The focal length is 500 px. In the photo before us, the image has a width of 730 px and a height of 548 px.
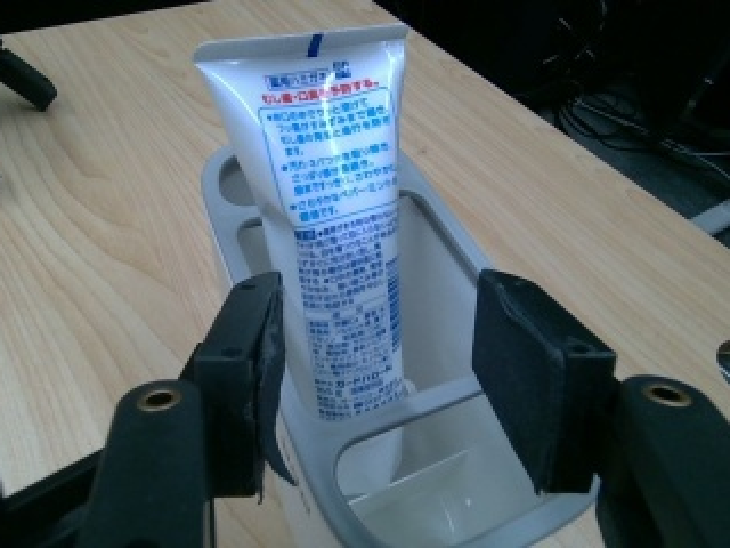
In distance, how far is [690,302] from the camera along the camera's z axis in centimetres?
32.3

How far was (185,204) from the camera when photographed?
31.2 centimetres

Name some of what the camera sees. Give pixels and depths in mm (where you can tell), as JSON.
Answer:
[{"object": "tube", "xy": [336, 215], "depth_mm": 133}, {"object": "holder", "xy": [450, 503]}]

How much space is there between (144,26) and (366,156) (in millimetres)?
429

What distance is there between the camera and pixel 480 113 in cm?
43.1

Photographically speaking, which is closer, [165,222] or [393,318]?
[393,318]

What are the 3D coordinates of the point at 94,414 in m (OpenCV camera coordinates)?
(-0.125, 0.065, 0.221)

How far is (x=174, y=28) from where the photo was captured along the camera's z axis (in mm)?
453

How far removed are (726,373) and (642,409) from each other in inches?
11.70

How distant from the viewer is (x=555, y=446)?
77mm

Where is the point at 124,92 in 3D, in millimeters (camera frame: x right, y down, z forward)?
(-191, -144, 380)

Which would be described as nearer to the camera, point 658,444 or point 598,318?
point 658,444

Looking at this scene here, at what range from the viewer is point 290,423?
0.382 ft

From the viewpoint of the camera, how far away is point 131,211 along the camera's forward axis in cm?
30.2

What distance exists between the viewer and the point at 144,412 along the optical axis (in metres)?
0.06

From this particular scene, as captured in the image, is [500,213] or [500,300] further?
[500,213]

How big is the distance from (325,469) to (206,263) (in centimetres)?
19.9

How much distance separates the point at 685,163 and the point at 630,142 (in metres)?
0.17
